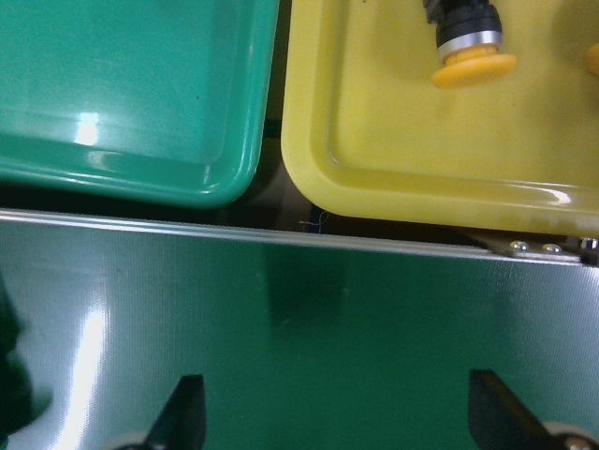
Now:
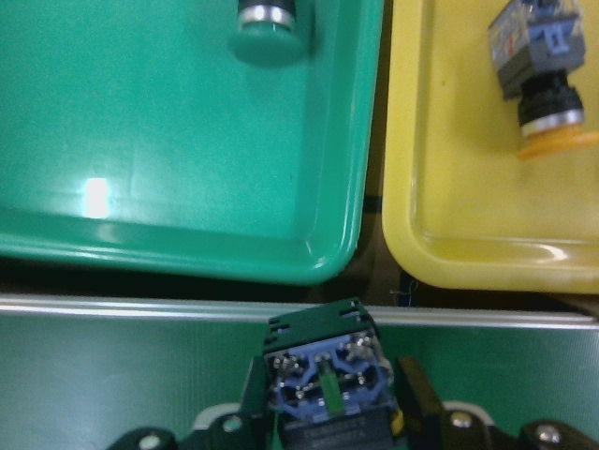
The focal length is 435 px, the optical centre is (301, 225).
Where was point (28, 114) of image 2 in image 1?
out of view
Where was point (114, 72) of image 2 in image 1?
out of view
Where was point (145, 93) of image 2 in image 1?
out of view
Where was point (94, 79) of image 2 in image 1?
out of view
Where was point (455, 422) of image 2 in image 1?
on the gripper
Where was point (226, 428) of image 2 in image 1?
on the gripper
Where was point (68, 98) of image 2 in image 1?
out of view
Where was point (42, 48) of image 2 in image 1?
out of view
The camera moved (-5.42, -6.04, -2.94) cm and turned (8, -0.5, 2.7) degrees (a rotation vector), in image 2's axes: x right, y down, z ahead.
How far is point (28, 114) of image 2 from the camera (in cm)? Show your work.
Same point in image 1: out of view, so can't triangulate
Estimated depth ≈ 26.1 cm
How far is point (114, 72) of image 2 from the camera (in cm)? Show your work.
Same point in image 1: out of view, so can't triangulate
Estimated depth ≈ 26.3 cm
